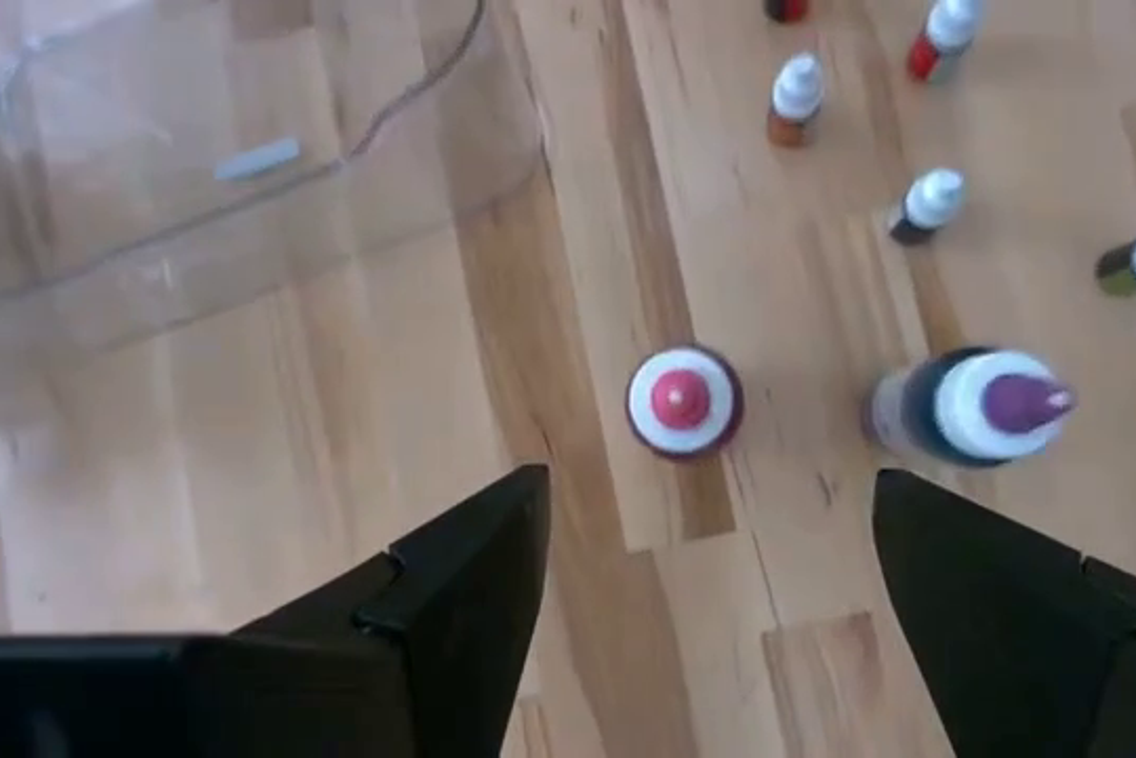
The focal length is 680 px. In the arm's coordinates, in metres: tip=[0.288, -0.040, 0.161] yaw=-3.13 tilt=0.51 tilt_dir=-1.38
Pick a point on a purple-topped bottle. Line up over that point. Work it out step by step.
Purple-topped bottle: at (975, 405)
Going straight down, the gripper lands at: (733, 496)
Offset right in the picture ≈ 0.061 m
Offset up in the picture ≈ 0.023 m
Picture right, in the arm's axes = (cos(yaw), sin(yaw)) = (cos(-3.13), sin(-3.13)) = (-1.000, -0.012)
Picture up, in the arm's axes = (-sin(yaw), cos(yaw)) = (0.012, -1.000)
Move = offset right * picture right + offset up * picture up = 0.061 * (-1.000, -0.012) + 0.023 * (0.012, -1.000) = (-0.061, -0.024) m
Goal = tip + move = (0.288, -0.040) + (-0.061, -0.024) = (0.227, -0.064) m
Distance to move = sqrt((-0.061)^2 + (-0.024)^2) = 0.066 m
Lined up before the move (within 0.02 m)? 0.066 >= 0.02, so no
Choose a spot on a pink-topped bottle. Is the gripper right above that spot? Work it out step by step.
Pink-topped bottle: at (684, 401)
Going straight down, the gripper lands at: (733, 496)
Offset right in the picture ≈ -0.011 m
Offset up in the picture ≈ 0.024 m
Picture right, in the arm's axes = (cos(yaw), sin(yaw)) = (cos(-3.13), sin(-3.13)) = (-1.000, -0.012)
Picture up, in the arm's axes = (-sin(yaw), cos(yaw)) = (0.012, -1.000)
Move = offset right * picture right + offset up * picture up = -0.011 * (-1.000, -0.012) + 0.024 * (0.012, -1.000) = (0.011, -0.024) m
Goal = tip + move = (0.288, -0.040) + (0.011, -0.024) = (0.299, -0.064) m
Distance to move = sqrt(0.011^2 + (-0.024)^2) = 0.026 m
Lined up (within 0.02 m)? 0.026 >= 0.02, so no
